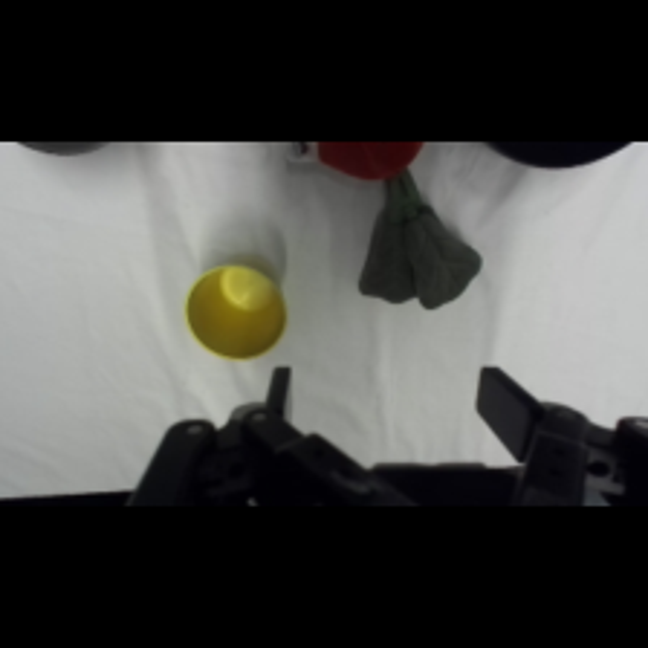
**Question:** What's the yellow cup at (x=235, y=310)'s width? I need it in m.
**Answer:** Approximately 0.087m.

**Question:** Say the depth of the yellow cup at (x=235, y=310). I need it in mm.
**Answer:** Approximately 346mm.

